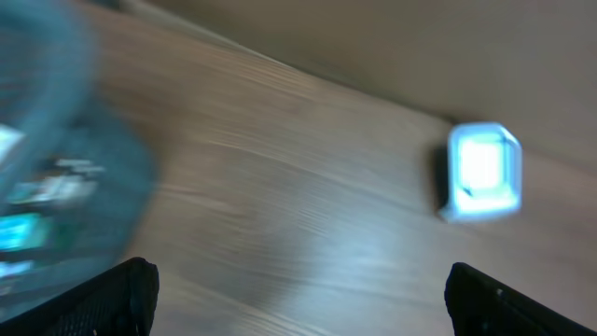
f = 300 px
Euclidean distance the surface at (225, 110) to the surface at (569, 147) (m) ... 0.550
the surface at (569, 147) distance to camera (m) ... 0.468
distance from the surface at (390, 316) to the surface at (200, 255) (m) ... 0.289
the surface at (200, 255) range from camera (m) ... 0.441
